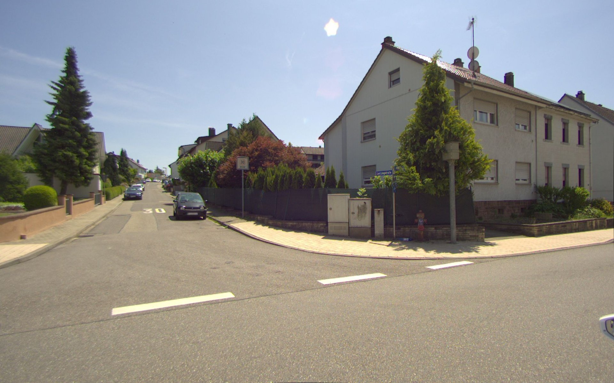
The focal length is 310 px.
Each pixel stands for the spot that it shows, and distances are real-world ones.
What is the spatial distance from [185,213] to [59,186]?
18.1 m

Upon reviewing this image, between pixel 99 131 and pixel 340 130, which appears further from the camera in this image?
pixel 99 131

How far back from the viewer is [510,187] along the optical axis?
18.6m

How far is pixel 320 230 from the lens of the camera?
38.9ft

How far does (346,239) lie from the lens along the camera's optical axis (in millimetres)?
10462

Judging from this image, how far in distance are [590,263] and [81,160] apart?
32.9 m

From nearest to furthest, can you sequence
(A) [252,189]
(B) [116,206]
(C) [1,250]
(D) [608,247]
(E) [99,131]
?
(C) [1,250], (D) [608,247], (A) [252,189], (B) [116,206], (E) [99,131]

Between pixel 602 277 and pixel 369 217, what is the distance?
6431 millimetres

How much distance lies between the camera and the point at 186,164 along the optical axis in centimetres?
3045

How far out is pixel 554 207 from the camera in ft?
60.3

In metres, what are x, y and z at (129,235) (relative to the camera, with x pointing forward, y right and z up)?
(10.63, -6.07, -1.36)

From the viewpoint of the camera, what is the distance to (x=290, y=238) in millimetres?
10500

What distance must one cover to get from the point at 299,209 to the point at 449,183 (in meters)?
5.70

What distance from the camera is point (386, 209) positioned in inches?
446

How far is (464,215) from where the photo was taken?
11292 mm

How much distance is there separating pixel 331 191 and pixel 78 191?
27.4 m

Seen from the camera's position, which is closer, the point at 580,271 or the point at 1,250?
the point at 580,271

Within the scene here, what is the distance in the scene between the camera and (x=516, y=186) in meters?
18.9

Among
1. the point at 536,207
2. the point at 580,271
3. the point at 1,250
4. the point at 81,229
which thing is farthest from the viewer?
the point at 536,207

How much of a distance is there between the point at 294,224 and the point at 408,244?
452cm

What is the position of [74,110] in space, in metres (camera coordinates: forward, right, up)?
(27.67, -20.65, 7.01)

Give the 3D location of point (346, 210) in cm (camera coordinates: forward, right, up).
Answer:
(1115, 133, -55)

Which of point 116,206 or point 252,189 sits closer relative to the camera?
point 252,189
